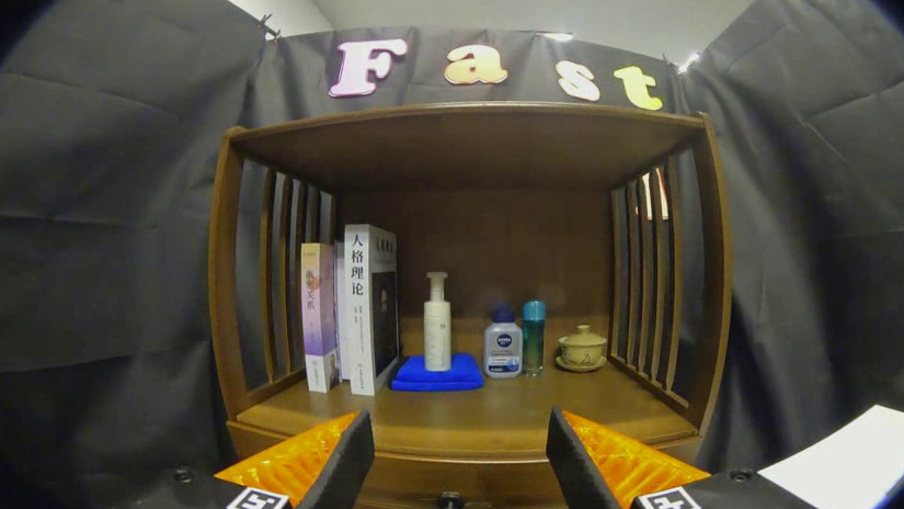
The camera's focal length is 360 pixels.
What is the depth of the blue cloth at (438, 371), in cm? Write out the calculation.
Real span ≈ 12.5 cm
Opposite edges: (395, 373), (480, 371)
Span in the image = √((480 − 395)² + (373 − 371)²) = 85 px
Distance = focal length × real span / span in the image = 360 × 12.5 / 85 = 52.9 cm
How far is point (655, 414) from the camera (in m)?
0.366
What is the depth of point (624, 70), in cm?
118.8
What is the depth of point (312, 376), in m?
0.455
